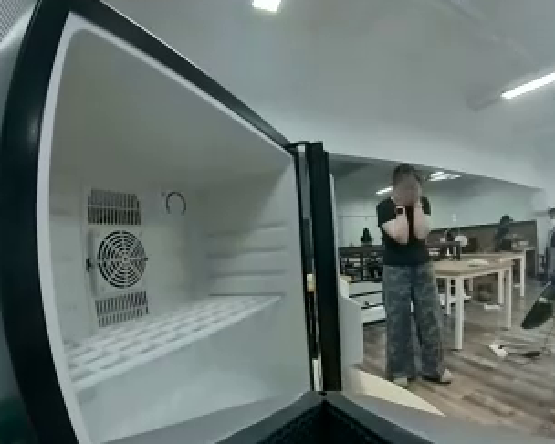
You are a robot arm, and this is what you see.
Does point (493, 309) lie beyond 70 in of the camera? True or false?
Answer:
true
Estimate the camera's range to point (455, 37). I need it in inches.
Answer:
Estimated at 100.8 in.
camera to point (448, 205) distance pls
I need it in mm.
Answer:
Looks like 4549 mm.
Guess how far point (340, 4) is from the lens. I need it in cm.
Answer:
I'd estimate 236.8 cm.
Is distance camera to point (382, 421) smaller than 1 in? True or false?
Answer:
false
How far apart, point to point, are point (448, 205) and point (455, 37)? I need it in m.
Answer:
2.961 m
